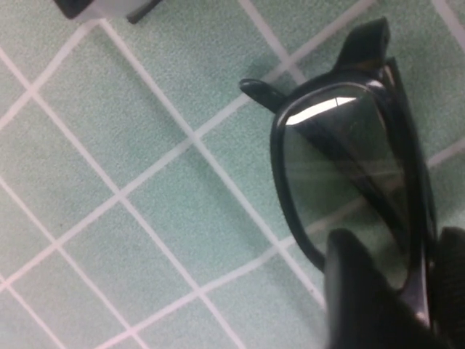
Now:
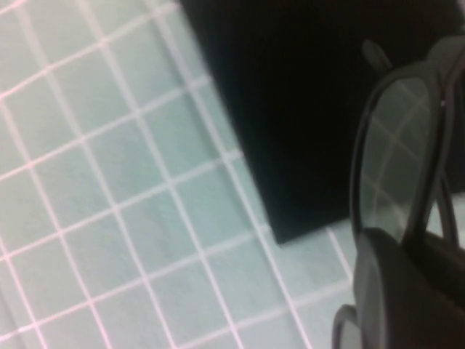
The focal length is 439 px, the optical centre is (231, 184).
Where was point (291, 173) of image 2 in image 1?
out of view
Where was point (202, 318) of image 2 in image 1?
[79, 195]
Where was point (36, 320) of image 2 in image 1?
out of view
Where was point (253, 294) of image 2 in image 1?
[138, 140]
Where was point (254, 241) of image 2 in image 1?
[108, 45]
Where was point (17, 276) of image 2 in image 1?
out of view
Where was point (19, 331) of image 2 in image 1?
out of view
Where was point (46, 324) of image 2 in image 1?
out of view
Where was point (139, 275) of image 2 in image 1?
out of view
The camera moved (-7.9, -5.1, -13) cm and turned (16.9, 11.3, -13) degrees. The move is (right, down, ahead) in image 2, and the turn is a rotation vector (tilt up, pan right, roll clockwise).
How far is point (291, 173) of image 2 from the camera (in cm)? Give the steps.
Same point in image 1: out of view, so can't triangulate
Depth by eye ≈ 24.0 cm
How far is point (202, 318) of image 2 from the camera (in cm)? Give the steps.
Same point in image 1: (79, 195)
Lens distortion: small
With the camera's turn undone = (79, 195) rotated by (-16.9, -11.3, 13) degrees = (-50, 285)
Parallax in x = -50 - 202 = -252 px
Pixels from centre = -50 - 231 = -281 px
Depth = (focal length · move right - pixels from centre · move ahead) / parallax = (439 · (-7.9) - (-281) · (-13)) / (-252) = (-3468.1 - 3653) / (-252) = -7121.1 / (-252) = 28.3 cm
